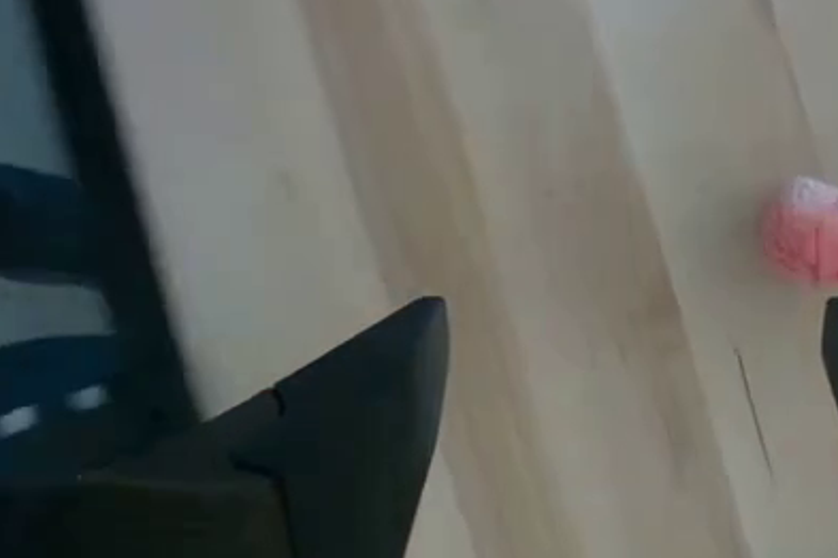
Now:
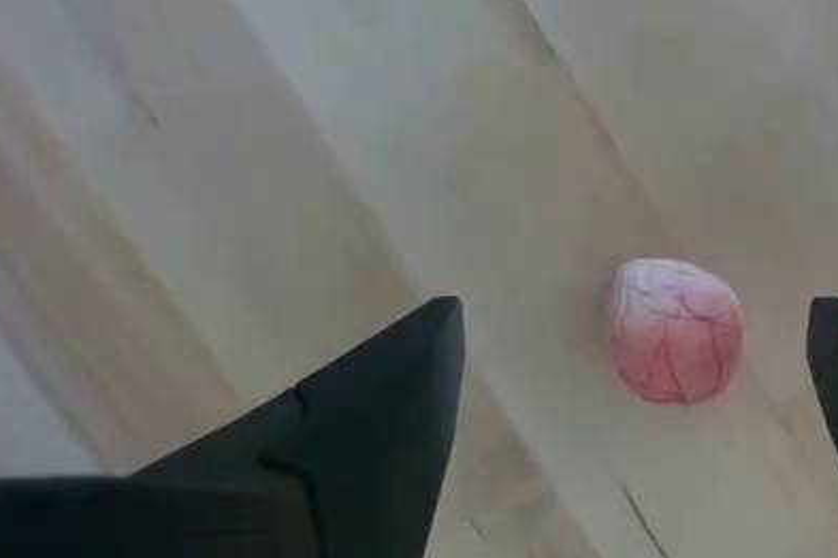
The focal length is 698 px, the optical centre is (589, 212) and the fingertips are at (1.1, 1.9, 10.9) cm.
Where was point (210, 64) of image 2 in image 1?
out of view
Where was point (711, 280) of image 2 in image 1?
out of view
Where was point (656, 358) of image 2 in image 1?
[809, 236]
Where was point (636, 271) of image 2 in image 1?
[806, 180]
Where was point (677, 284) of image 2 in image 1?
[835, 191]
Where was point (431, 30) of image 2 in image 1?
out of view
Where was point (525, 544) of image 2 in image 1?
[655, 376]
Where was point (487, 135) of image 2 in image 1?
[716, 67]
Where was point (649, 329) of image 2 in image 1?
[811, 214]
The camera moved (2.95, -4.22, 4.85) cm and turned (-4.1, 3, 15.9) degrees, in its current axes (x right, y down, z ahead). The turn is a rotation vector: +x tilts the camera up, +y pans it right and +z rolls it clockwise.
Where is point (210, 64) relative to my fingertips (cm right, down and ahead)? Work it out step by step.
Match in image 1: out of view, so can't triangulate
Depth by eye ≈ 13.2 cm
Right of the camera = (x - centre x) * depth / focal length = (210 - 589) * 13.2 / 698 = -7.2 cm
Down from the camera = (y - centre y) * depth / focal length = (64 - 212) * 13.2 / 698 = -2.8 cm
Offset = (right, down, depth) - fingertips = (-7.2, -2.8, 13.2) - (1.1, 1.9, 10.9) = (-8.3, -4.7, 2.3) cm
Between the fingers? no
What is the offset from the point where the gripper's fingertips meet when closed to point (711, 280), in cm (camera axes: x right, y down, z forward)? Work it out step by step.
Match in image 1: out of view, so can't triangulate
Depth by eye ≈ 11.9 cm
Right of the camera = (x - centre x) * depth / focal length = (711 - 589) * 11.9 / 698 = 2.1 cm
Down from the camera = (y - centre y) * depth / focal length = (280 - 212) * 11.9 / 698 = 1.2 cm
Offset = (right, down, depth) - fingertips = (2.1, 1.2, 11.9) - (1.1, 1.9, 10.9) = (1.0, -0.7, 1.0) cm
Between the fingers? maybe
